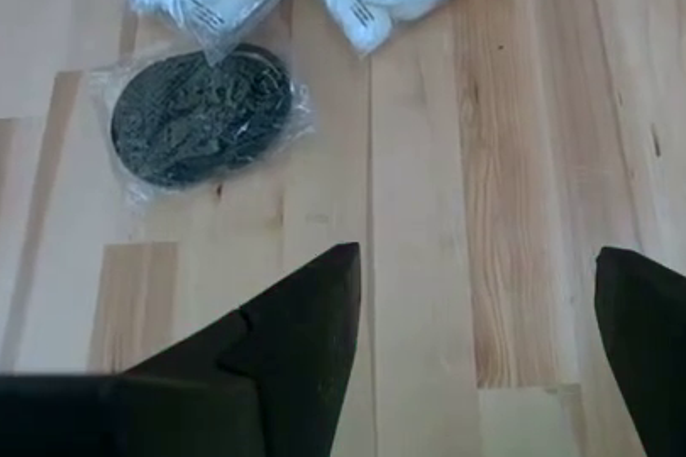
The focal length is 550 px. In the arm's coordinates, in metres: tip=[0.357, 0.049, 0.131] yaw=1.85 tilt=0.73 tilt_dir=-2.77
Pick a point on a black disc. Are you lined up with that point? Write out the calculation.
Black disc: pixel (200, 115)
Where the gripper would land if it went straight down: (474, 328)
Offset right in the picture ≈ -0.135 m
Offset up in the picture ≈ 0.102 m
Picture right, in the arm's axes = (cos(yaw), sin(yaw)) = (cos(1.85), sin(1.85)) = (-0.276, 0.961)
Picture up, in the arm's axes = (-sin(yaw), cos(yaw)) = (-0.961, -0.276)
Move = offset right * picture right + offset up * picture up = -0.135 * (-0.276, 0.961) + 0.102 * (-0.961, -0.276) = (-0.061, -0.158) m
Target = tip + move = (0.357, 0.049) + (-0.061, -0.158) = (0.296, -0.109) m
Length of the move = sqrt((-0.061)^2 + (-0.158)^2) = 0.169 m
Lined up (within 0.02 m)? 0.169 >= 0.02, so no
